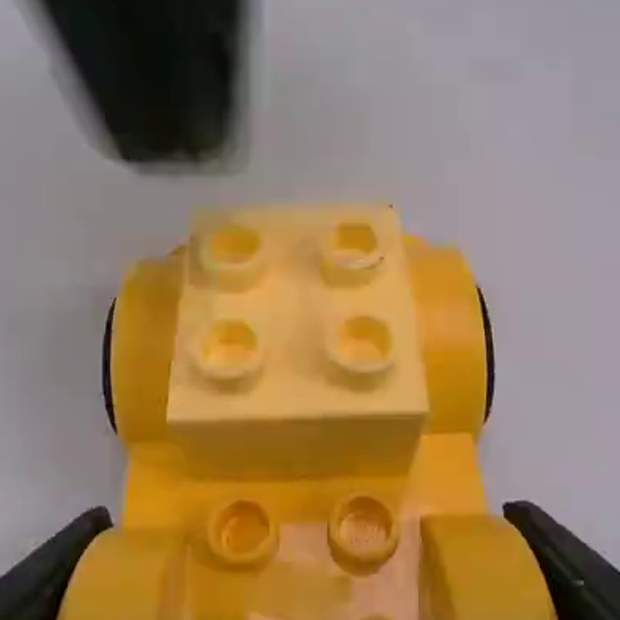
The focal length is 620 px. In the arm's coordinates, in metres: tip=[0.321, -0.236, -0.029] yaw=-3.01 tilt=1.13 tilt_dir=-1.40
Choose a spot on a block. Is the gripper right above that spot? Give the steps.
Block: at (295, 295)
Where the gripper would land: (310, 538)
Gap right in the image ≈ 0.001 m
Gap up in the image ≈ 0.022 m
Image right, in the arm's axes = (cos(yaw), sin(yaw)) = (cos(-3.01), sin(-3.01)) = (-0.991, -0.131)
Image up, in the arm's axes = (-sin(yaw), cos(yaw)) = (0.131, -0.991)
Move = gap right · image right + gap up · image up = 0.001 · (-0.991, -0.131) + 0.022 · (0.131, -0.991) = (0.002, -0.022) m
Goal = tip + move = (0.321, -0.236) + (0.002, -0.022) = (0.323, -0.258) m
Length of the move = √(0.002² + (-0.022)²) = 0.022 m
Lined up (within 0.02 m)? 0.022 ≥ 0.02, so no
